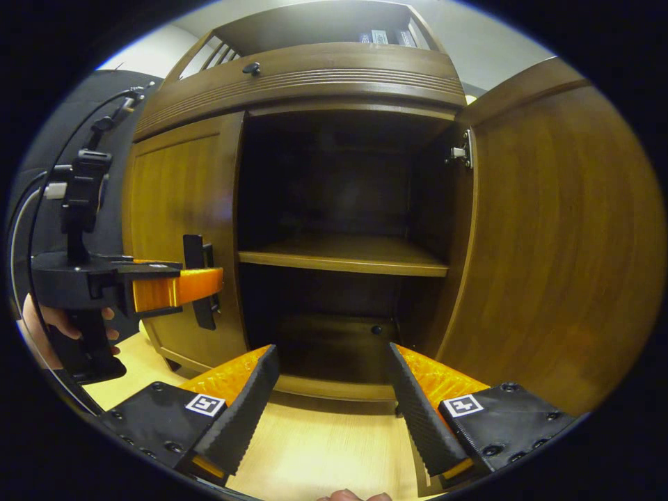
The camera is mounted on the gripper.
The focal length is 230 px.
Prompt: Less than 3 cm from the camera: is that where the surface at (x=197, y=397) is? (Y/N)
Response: N.

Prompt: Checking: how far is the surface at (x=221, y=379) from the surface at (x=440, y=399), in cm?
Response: Roughly 11.1 cm in a straight line.

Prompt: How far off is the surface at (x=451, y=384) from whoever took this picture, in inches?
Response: That's 3.2 in.

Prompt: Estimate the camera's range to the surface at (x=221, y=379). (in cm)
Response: The camera is 9.0 cm from the surface at (x=221, y=379).

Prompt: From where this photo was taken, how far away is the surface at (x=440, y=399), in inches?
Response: 2.8 in from the camera.

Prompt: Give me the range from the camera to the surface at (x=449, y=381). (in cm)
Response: Close to 8.5 cm.

